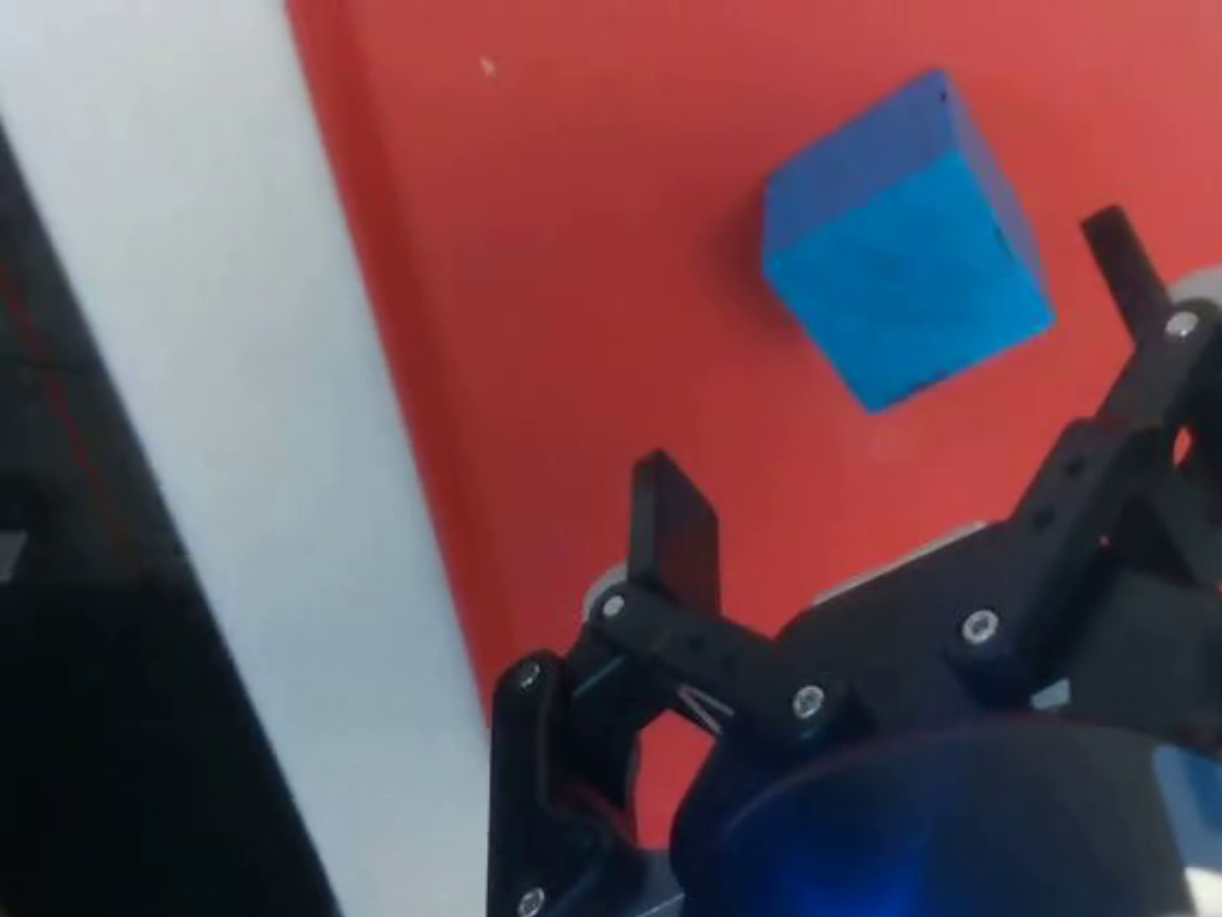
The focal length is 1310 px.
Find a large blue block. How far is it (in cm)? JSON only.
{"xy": [902, 259], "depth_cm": 28.8}
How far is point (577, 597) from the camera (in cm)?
43.0
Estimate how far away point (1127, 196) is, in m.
0.329
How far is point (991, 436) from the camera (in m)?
0.378
